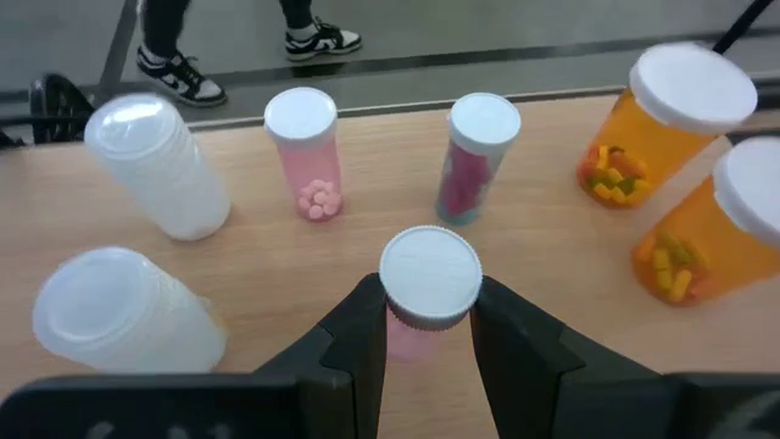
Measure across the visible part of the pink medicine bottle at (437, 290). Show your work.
True span: about 2.3 cm
Edge pixels: (387, 296), (481, 286)
Span in the image = sqrt((481 - 387)^2 + (296 - 286)^2) = 95 px
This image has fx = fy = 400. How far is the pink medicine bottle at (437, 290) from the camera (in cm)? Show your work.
Distance = focal length * true span / span in the image = 400 * 2.3 / 95 = 9.7 cm
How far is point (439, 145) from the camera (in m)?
0.218
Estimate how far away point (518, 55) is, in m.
1.626
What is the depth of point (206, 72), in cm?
157.8
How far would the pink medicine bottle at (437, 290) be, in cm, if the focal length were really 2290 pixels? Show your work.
Distance = focal length * true span / span in the image = 2290 * 2.3 / 95 = 55.4 cm
